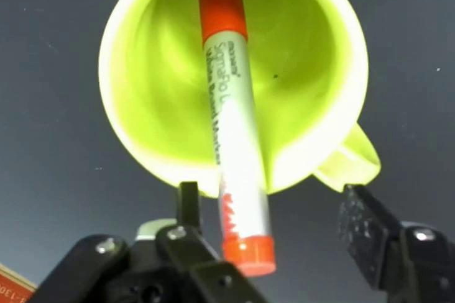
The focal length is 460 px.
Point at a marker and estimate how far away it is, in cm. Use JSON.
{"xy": [235, 113], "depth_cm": 16.1}
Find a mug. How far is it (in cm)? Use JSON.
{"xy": [300, 51], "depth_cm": 21.9}
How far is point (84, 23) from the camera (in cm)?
23.8
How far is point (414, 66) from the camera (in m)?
0.232
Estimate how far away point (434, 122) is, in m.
0.245
